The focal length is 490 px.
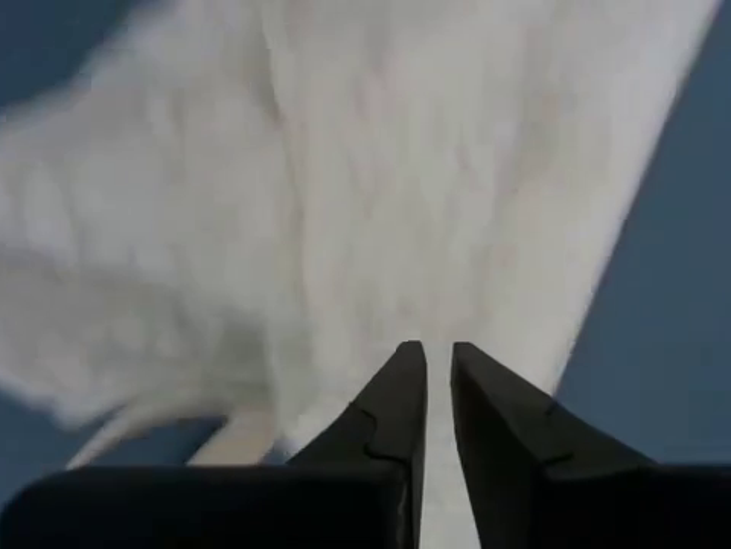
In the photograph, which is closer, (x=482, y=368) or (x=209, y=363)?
(x=482, y=368)

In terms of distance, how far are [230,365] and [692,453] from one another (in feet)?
0.817

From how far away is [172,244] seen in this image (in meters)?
0.211

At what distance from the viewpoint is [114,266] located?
8.19 inches

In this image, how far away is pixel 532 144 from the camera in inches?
8.95

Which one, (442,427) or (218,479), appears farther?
(442,427)

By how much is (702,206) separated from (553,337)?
0.109 metres

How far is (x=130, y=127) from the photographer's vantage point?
20.6 centimetres

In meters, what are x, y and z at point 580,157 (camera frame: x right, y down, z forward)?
(0.104, -0.056, 0.230)

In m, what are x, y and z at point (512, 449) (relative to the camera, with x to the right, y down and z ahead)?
(0.020, 0.024, 0.065)

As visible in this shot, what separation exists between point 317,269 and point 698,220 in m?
0.201

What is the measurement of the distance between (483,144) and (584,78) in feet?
0.200

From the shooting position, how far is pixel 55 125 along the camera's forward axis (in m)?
0.202

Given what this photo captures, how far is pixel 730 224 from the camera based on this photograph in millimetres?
252

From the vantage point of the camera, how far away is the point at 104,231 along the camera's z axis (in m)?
0.207

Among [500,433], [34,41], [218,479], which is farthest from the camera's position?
[34,41]

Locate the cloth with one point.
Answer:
(367, 200)

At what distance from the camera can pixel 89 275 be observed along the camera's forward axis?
207mm
